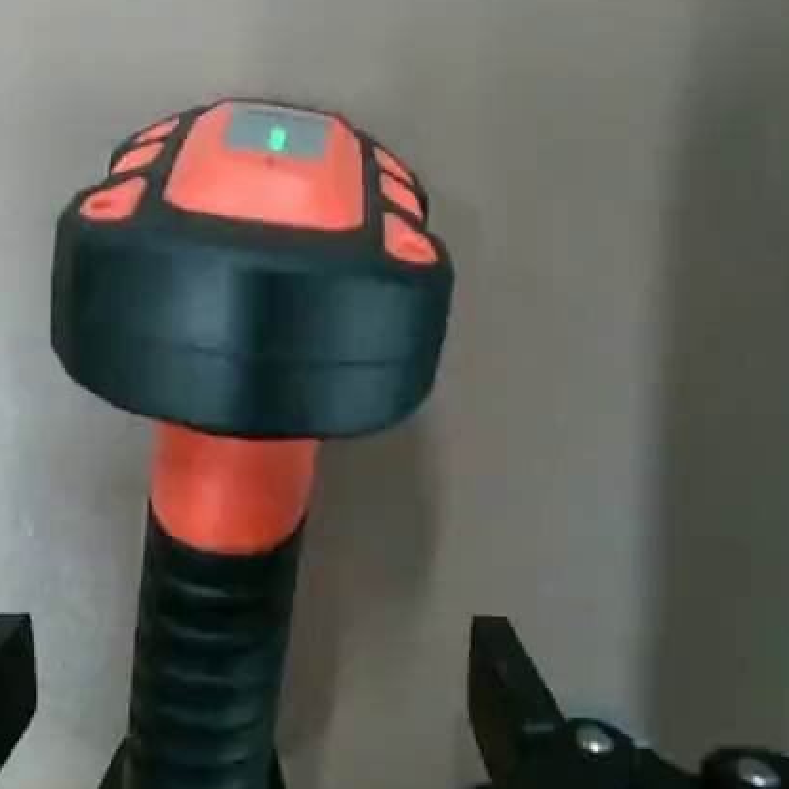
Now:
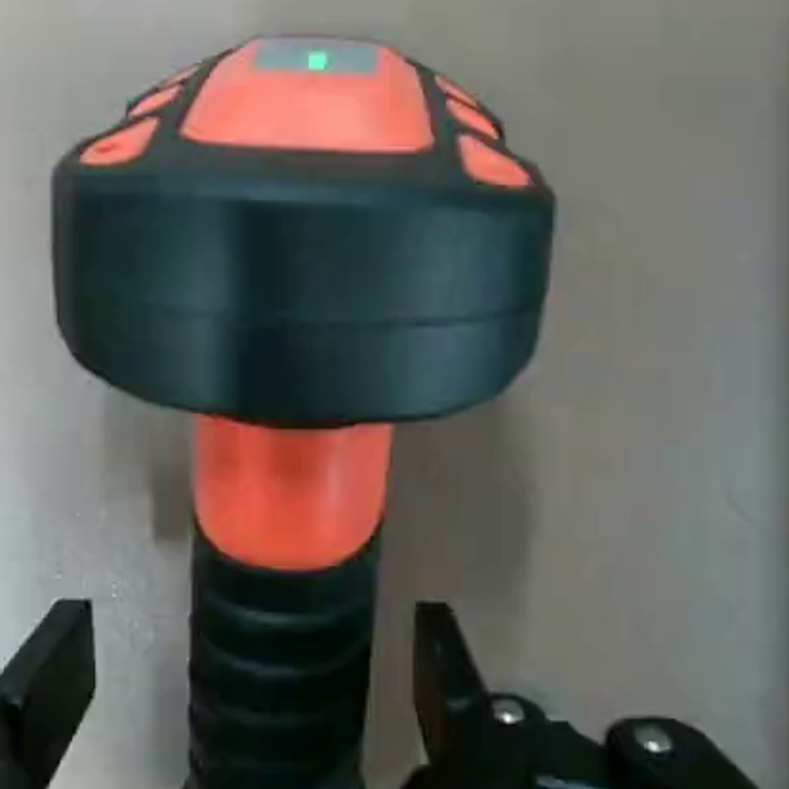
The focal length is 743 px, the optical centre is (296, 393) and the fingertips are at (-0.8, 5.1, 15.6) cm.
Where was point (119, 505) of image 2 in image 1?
[76, 496]
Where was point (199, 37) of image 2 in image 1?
[189, 83]
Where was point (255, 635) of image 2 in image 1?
[198, 607]
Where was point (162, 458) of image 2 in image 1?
[119, 456]
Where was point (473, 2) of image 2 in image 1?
[427, 67]
